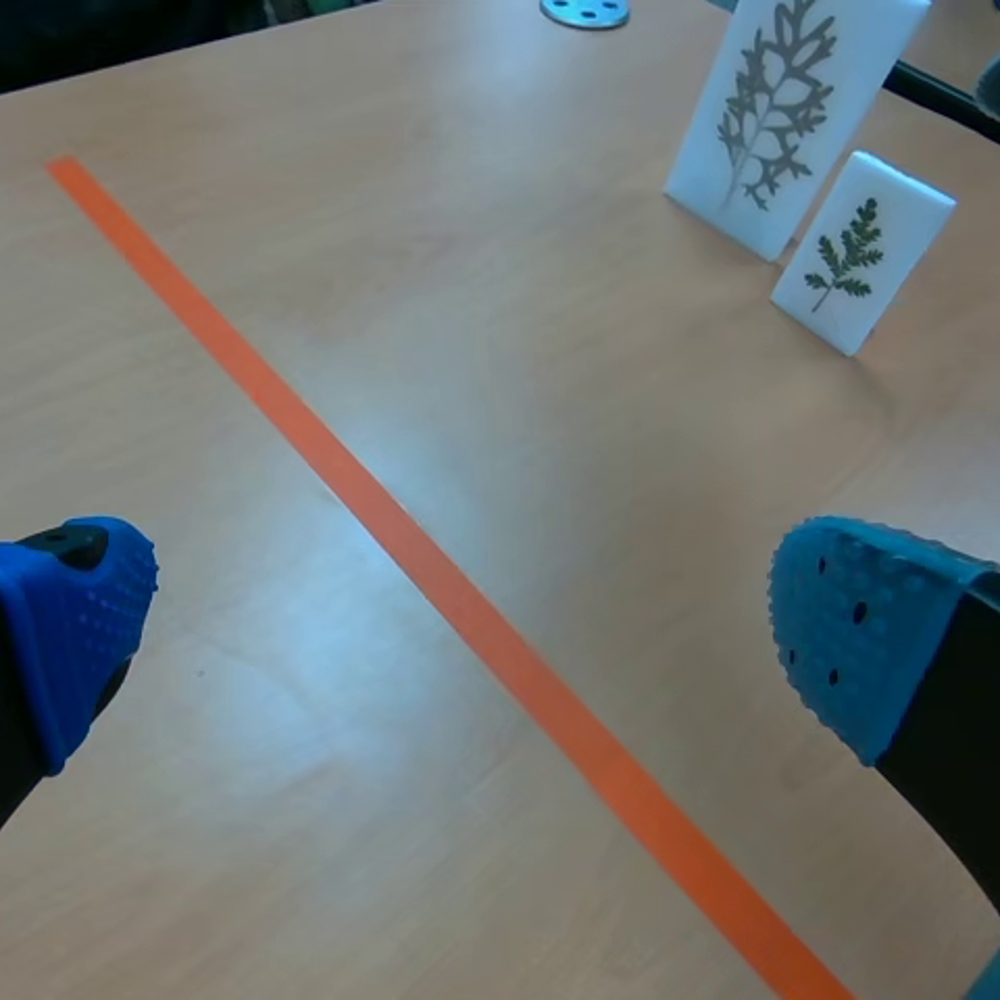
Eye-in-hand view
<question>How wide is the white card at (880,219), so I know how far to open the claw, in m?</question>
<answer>I'd estimate 0.052 m.</answer>
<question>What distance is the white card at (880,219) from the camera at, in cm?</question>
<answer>38.2 cm or so.</answer>
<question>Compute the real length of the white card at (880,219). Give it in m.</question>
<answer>About 0.086 m.</answer>
